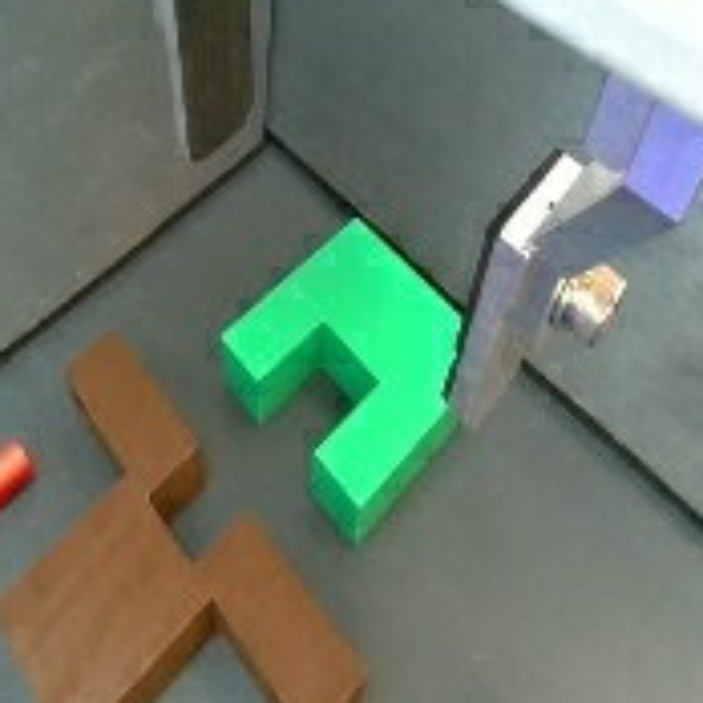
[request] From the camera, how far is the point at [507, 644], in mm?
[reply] 288mm.
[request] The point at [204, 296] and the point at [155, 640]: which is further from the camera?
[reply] The point at [204, 296].
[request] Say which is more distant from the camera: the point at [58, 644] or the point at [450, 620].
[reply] The point at [450, 620].
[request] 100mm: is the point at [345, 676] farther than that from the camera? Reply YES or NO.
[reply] YES.
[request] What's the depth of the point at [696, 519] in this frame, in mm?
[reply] 327mm.
